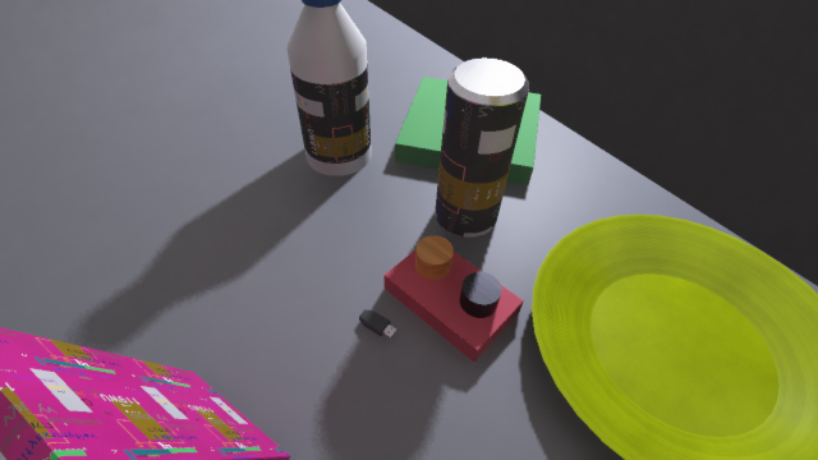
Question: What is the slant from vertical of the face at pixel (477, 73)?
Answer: roughly 90°

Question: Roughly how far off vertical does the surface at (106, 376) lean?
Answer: roughly 20°

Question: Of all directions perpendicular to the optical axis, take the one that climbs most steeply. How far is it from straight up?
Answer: roughly 49°

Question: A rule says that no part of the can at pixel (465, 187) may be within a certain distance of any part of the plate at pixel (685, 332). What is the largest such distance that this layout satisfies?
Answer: roughly 0.052 m

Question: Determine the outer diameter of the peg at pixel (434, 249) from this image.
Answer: roughly 0.026 m

